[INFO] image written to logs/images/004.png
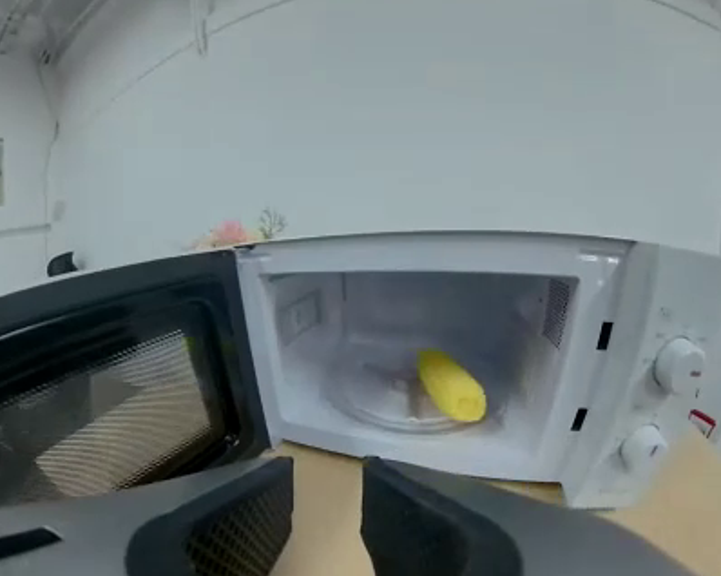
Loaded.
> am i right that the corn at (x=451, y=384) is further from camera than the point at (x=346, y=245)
Yes.
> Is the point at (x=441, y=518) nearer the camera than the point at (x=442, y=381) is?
Yes.
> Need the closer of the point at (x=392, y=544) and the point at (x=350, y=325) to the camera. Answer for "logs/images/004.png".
The point at (x=392, y=544).
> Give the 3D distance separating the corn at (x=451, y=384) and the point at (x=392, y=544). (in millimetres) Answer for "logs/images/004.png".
216 millimetres.
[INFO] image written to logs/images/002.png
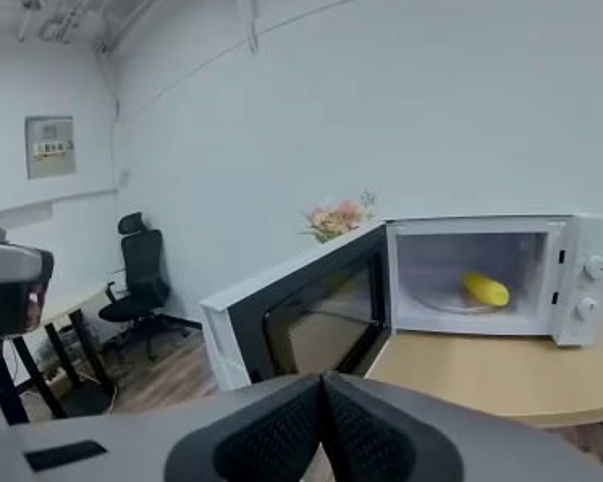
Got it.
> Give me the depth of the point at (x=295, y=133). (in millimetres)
1325 millimetres.
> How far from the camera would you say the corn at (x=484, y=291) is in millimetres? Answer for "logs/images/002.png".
413 millimetres.
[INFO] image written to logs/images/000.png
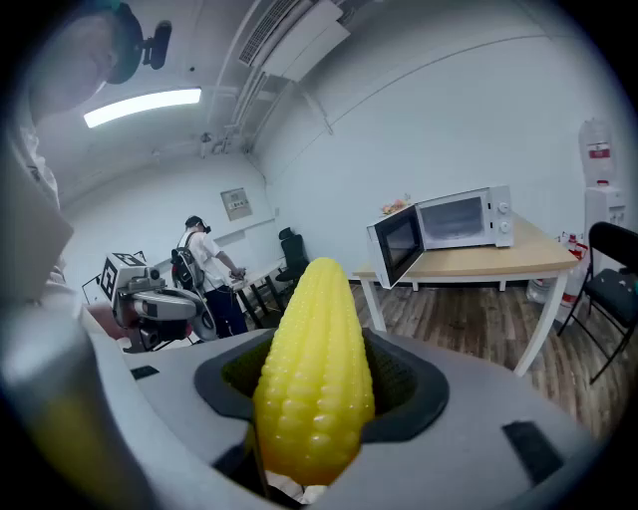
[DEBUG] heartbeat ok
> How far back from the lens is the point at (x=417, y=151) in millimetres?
1072 millimetres.
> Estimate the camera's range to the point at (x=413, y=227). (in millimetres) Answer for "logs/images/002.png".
414 millimetres.
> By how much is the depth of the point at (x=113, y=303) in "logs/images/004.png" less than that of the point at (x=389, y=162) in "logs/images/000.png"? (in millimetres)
1131 millimetres.
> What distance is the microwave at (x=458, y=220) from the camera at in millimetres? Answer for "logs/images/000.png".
681 millimetres.
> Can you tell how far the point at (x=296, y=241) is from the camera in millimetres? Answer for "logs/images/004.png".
237 millimetres.
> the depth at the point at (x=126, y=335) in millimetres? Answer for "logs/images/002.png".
1959 millimetres.
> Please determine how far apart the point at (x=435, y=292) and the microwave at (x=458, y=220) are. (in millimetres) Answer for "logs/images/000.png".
981 millimetres.
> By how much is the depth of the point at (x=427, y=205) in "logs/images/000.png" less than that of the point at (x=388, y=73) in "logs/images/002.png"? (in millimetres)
478 millimetres.
